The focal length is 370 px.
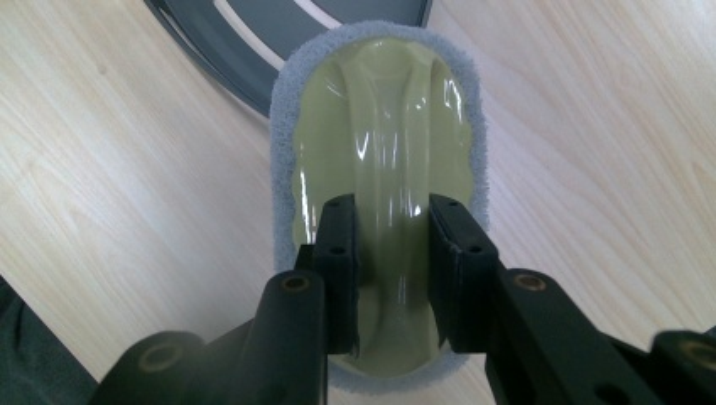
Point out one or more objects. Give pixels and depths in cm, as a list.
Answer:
- scrubber [380,152]: 9.3 cm

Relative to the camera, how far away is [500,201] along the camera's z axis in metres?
0.253

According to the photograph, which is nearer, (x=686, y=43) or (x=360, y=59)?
(x=360, y=59)

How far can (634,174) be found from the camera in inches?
9.85

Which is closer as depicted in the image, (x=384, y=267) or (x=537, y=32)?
(x=384, y=267)

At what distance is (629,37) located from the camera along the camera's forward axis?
9.32 inches

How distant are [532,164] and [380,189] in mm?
195

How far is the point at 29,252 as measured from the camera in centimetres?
25.8

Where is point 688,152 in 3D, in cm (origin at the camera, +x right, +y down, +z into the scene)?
(22.5, -3.4, 24.8)

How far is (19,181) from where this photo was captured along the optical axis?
252 mm

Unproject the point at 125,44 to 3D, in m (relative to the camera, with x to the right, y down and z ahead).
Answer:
(-0.152, -0.104, 0.239)

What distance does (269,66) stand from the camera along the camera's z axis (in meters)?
0.238

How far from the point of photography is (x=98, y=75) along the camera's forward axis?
24.2cm

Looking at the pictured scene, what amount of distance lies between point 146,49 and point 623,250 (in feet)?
1.162

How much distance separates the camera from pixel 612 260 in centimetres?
25.8

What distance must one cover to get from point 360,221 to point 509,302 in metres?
0.040

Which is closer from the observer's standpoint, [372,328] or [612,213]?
[372,328]

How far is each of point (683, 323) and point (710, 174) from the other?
0.108 m
